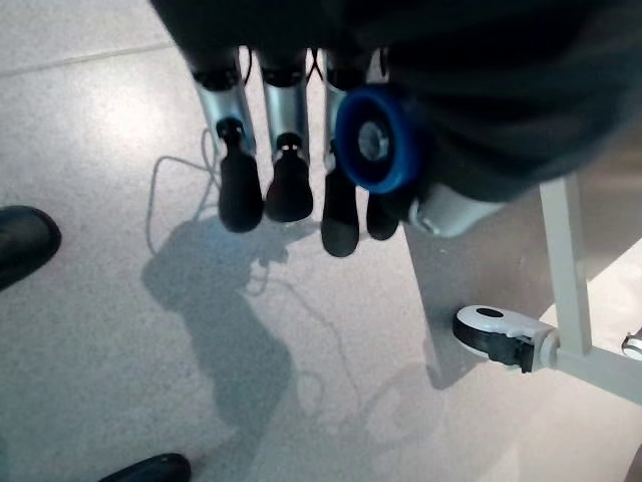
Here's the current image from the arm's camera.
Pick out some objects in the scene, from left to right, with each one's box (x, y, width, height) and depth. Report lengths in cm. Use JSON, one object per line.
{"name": "black shoe", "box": [0, 206, 61, 84], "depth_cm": 30.3}
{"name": "white metal wheeled frame", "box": [454, 175, 188, 230], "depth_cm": 44.5}

